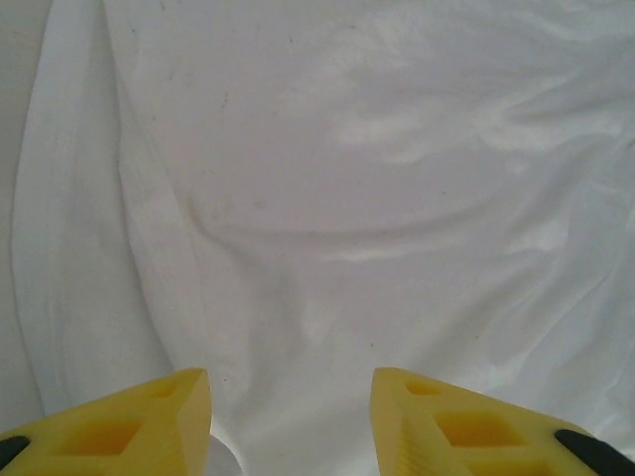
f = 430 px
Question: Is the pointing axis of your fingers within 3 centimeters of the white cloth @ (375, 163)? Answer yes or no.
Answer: No

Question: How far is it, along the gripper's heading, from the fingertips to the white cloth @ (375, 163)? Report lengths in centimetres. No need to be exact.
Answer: 18

